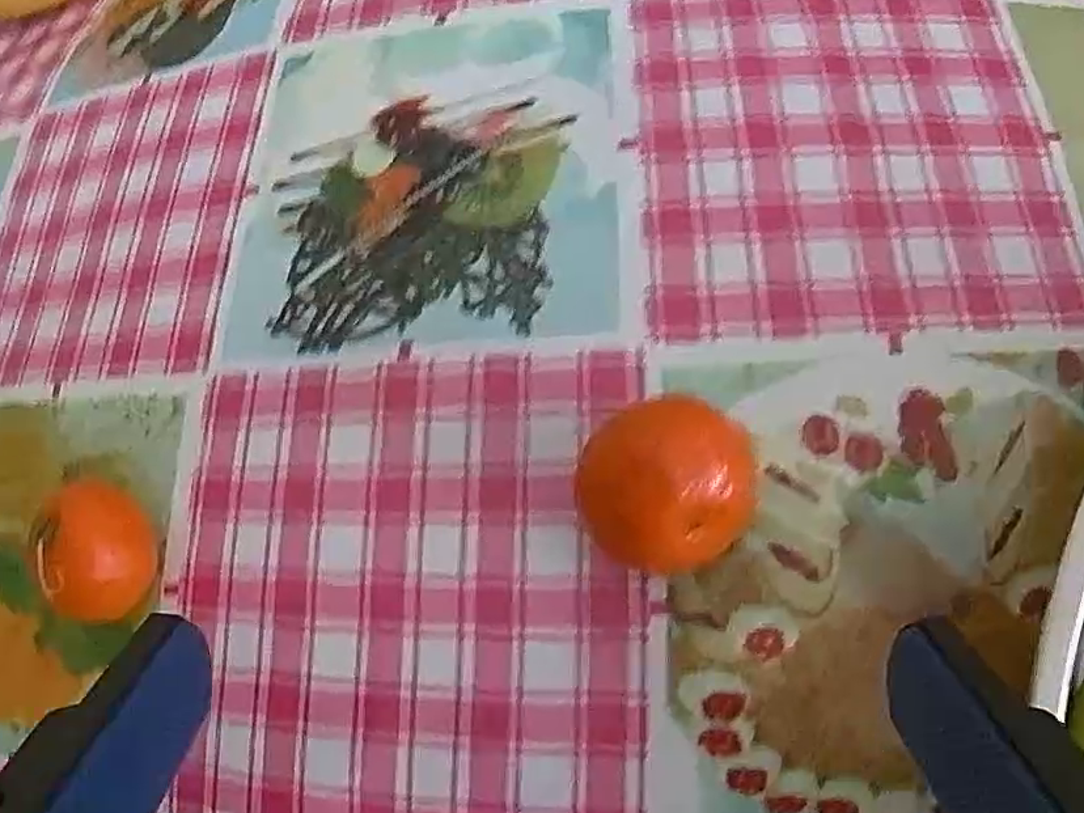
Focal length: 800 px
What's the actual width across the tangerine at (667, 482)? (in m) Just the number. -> 0.035
